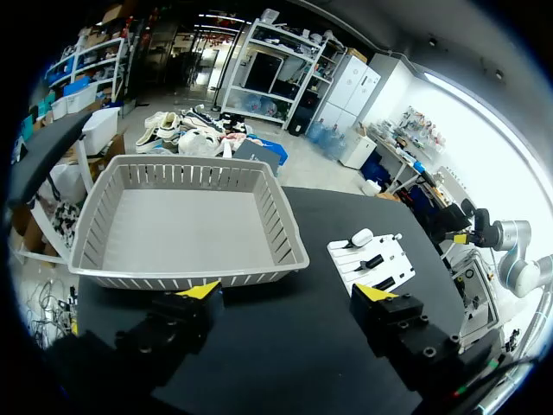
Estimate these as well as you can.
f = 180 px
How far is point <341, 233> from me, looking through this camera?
0.45 meters
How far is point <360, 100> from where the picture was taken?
2.82 meters
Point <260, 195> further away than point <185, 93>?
nope
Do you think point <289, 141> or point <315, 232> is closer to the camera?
point <315, 232>
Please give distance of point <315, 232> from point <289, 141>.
2.68 meters
